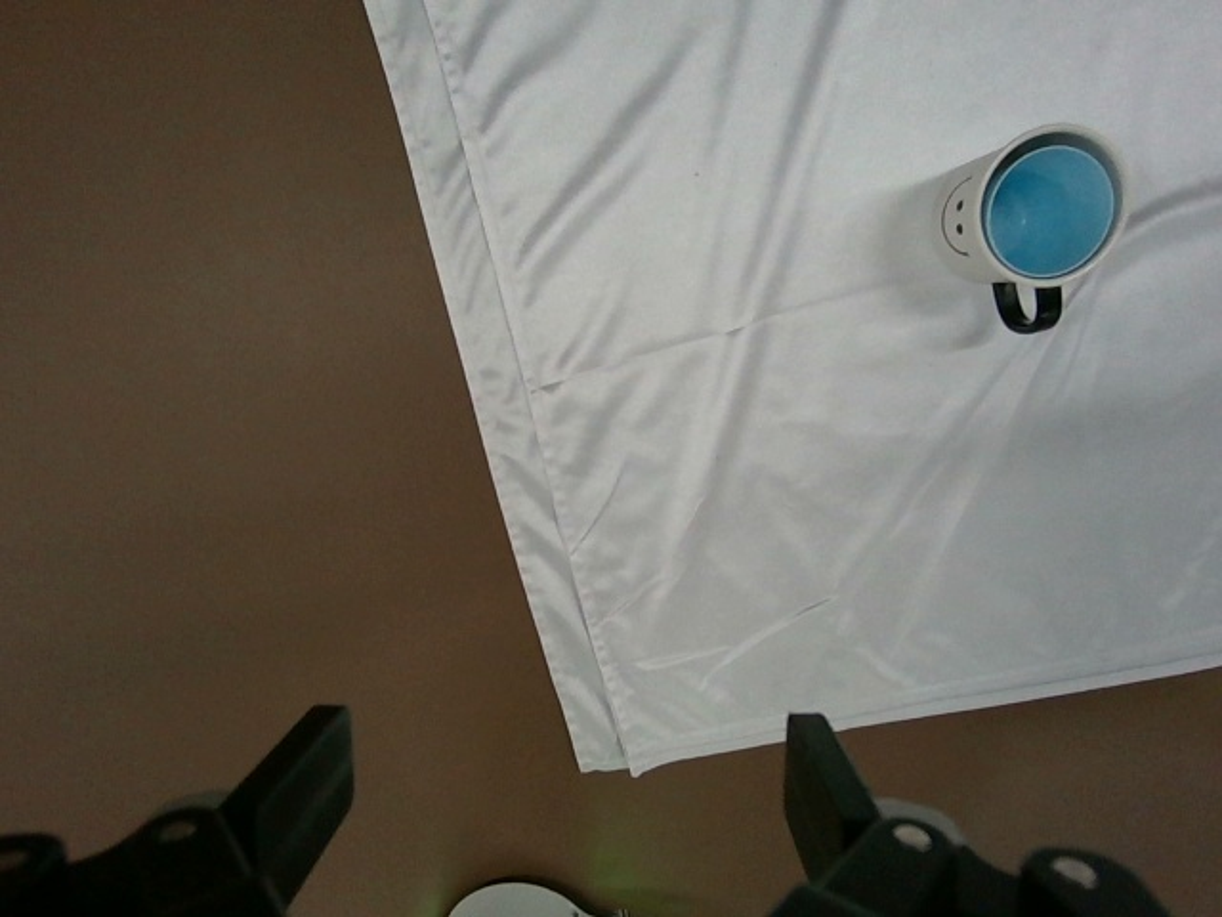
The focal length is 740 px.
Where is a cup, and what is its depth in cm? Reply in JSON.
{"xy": [1033, 211], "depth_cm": 50.6}
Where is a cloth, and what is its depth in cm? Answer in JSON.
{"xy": [795, 486], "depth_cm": 58.1}
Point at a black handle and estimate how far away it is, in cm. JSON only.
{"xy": [1012, 314], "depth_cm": 52.5}
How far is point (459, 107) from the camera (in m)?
0.527
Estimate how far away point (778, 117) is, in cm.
52.1
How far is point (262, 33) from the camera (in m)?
0.520
